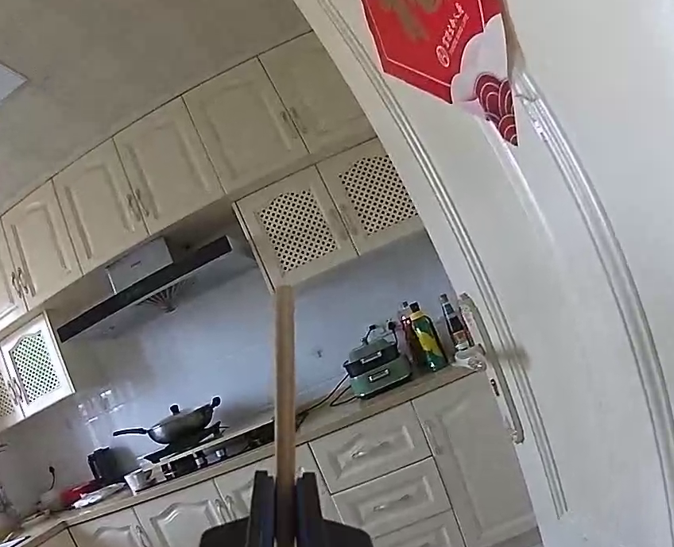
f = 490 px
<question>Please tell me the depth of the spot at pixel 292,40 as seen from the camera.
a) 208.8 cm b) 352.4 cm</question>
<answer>a</answer>
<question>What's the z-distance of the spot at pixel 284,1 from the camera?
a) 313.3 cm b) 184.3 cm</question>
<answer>b</answer>
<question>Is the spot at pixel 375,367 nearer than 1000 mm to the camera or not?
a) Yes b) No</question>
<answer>b</answer>
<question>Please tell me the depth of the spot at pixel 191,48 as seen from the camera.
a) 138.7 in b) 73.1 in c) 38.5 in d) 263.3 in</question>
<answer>b</answer>
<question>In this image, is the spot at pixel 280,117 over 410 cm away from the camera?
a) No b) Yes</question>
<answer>a</answer>
